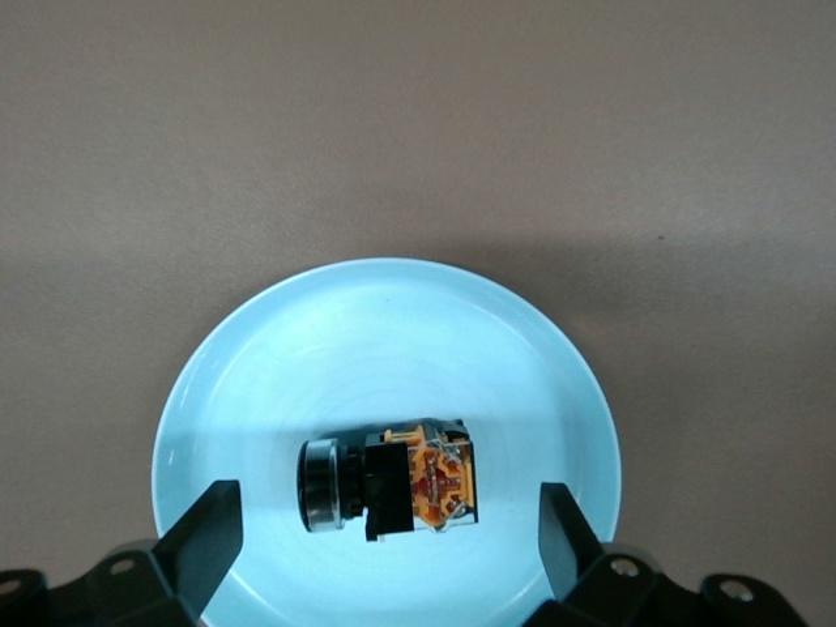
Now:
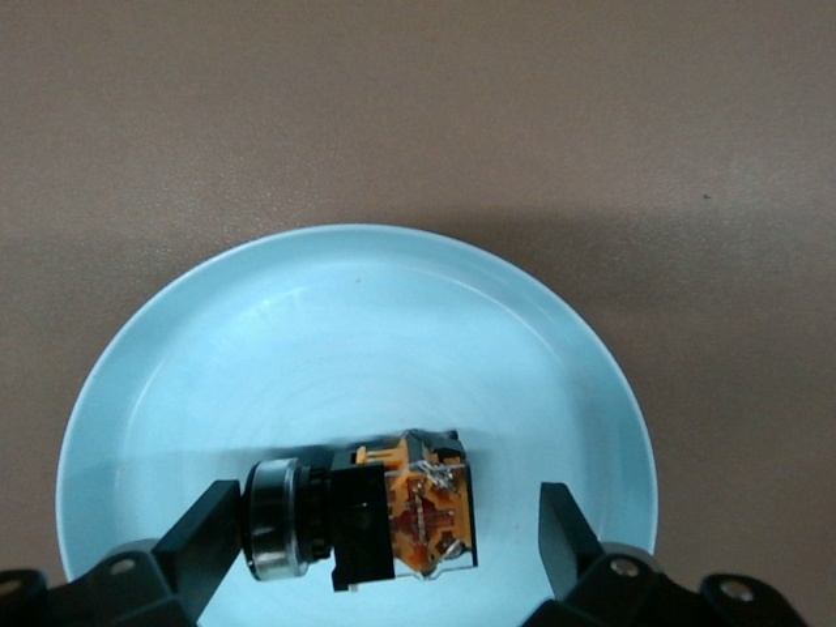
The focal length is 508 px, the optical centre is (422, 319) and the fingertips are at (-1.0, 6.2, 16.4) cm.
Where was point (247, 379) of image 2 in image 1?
[299, 376]
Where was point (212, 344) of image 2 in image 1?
[272, 349]
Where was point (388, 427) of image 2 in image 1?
[409, 415]
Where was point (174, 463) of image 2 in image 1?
[239, 441]
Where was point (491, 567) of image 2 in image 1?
[489, 523]
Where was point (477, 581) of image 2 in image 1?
[478, 534]
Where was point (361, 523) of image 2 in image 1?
[373, 492]
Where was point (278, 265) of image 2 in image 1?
[327, 288]
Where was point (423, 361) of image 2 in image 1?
[437, 363]
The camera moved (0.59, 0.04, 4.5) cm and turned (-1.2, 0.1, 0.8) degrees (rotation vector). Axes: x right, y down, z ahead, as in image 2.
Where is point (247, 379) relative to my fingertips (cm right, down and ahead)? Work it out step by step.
Same point in image 1: (299, 376)
Lens distortion: small
With the camera's turn undone = (299, 376) rotated by (1.2, -0.1, -0.8) degrees = (299, 367)
Disparity in x = 299 − 247 = 52 px
Pixels from centre = 299 − 422 = -123 px
Depth = (focal length × move right − pixels from centre × move ahead) / disparity = (508 × 0.59 − (-123) × 4.5) / 52 = (299.72 − (-553.5)) / 52 = 853.22 / 52 = 16.4 cm
Right of the camera = (x − centre x) × depth / focal length = (247 − 422) × 16.4 / 508 = -5.6 cm
Down from the camera = (y − centre y) × depth / focal length = (379 − 319) × 16.4 / 508 = 1.9 cm
Offset = (right, down, depth) − fingertips = (-5.6, 1.9, 16.4) − (-1.0, 6.2, 16.4) = (-4.6, -4.3, 0.0) cm
Would closing now pinch that exact spot? no
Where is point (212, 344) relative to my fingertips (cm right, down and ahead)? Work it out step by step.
Same point in image 1: (272, 349)
Lens distortion: small
With the camera's turn undone = (272, 349) rotated by (1.2, -0.1, -0.8) degrees = (272, 340)
Disparity in x = 272 − 212 = 60 px
Pixels from centre = 272 − 422 = -150 px
Depth = (focal length × move right − pixels from centre × move ahead) / disparity = (508 × 0.59 − (-150) × 4.5) / 60 = (299.72 − (-675)) / 60 = 974.72 / 60 = 16.2 cm
Right of the camera = (x − centre x) × depth / focal length = (212 − 422) × 16.2 / 508 = -6.7 cm
Down from the camera = (y − centre y) × depth / focal length = (344 − 319) × 16.2 / 508 = 0.8 cm
Offset = (right, down, depth) − fingertips = (-6.7, 0.8, 16.2) − (-1.0, 6.2, 16.4) = (-5.7, -5.4, -0.2) cm
Would closing now pinch that exact spot? no
